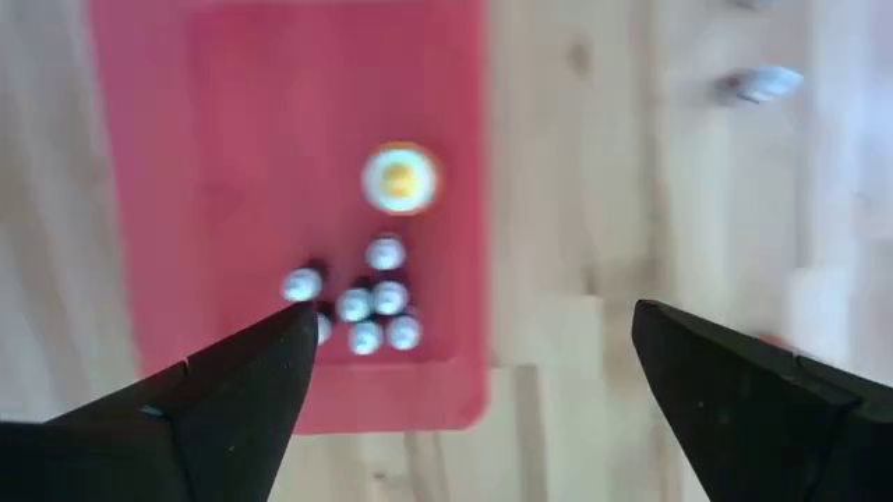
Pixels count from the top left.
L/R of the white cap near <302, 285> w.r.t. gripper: left
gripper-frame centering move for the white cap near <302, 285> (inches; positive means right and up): [-4, -2]
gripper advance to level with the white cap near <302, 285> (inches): 6
